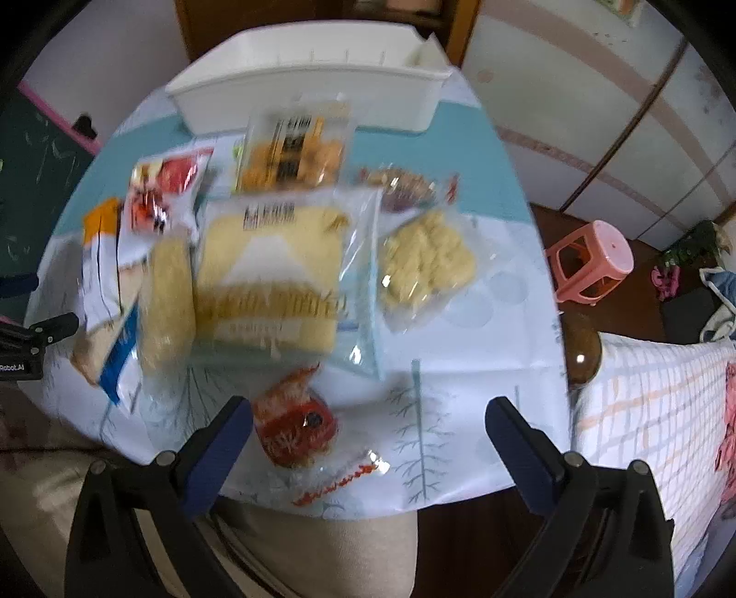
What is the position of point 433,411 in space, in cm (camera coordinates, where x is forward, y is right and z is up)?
(18.0, 4.4, -6.4)

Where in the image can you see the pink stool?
(590, 262)

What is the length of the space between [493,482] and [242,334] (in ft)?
0.654

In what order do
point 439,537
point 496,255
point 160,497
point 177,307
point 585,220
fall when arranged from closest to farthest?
point 160,497, point 177,307, point 496,255, point 439,537, point 585,220

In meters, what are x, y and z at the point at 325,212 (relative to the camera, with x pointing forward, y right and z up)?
(0.182, -0.029, 0.071)

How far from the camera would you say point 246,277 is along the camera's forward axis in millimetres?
172

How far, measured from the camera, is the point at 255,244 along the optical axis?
178 millimetres

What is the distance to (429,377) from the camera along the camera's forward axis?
0.616 ft

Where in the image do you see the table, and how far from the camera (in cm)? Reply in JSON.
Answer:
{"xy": [460, 382], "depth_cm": 18.7}

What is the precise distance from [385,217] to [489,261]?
0.313 feet

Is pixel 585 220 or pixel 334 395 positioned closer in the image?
pixel 334 395

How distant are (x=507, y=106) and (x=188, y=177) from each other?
97.7 cm

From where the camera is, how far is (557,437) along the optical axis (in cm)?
17.3

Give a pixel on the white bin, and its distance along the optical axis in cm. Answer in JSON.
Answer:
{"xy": [308, 83], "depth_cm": 18.3}

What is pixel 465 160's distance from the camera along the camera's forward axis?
264 millimetres

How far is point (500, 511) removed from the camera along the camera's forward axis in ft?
2.200

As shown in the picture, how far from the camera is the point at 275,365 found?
6.62 inches

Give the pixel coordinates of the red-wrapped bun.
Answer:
(294, 428)

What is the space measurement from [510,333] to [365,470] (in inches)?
5.78

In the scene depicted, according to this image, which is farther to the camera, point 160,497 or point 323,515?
point 323,515

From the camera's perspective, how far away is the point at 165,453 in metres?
0.062
